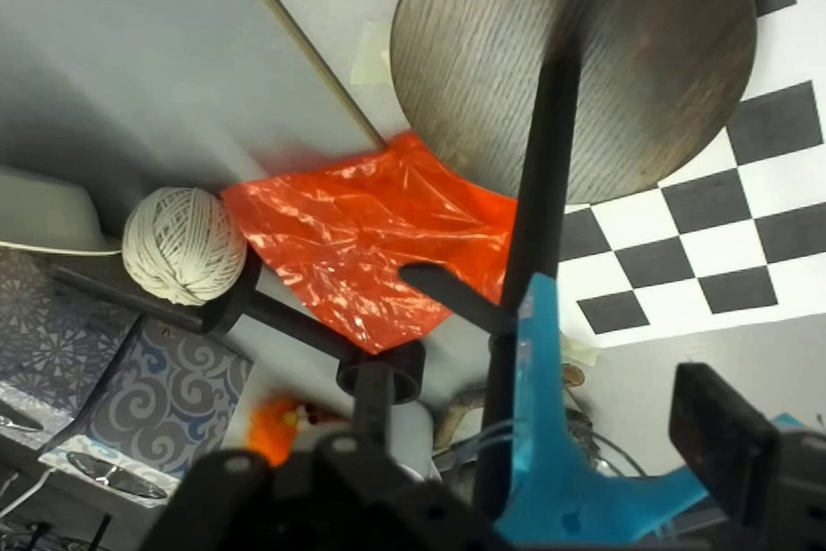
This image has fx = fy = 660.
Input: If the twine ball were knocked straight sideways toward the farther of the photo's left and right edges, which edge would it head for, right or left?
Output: right
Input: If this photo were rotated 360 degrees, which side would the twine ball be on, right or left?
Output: left
